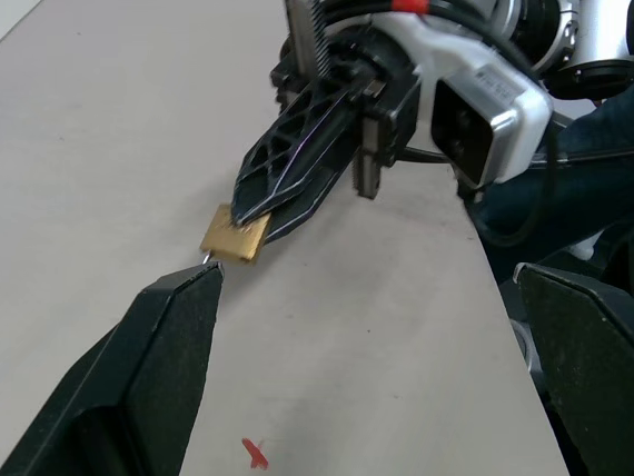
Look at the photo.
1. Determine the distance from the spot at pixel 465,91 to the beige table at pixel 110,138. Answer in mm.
224 millimeters
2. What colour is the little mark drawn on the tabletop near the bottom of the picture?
Red
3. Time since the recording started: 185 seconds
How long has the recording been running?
185 seconds
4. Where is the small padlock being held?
Between the other robot gripper's fingers
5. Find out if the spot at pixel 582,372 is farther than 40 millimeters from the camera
Yes
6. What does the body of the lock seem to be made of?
It seems to be made of brass or a similar gold-coloured metal.
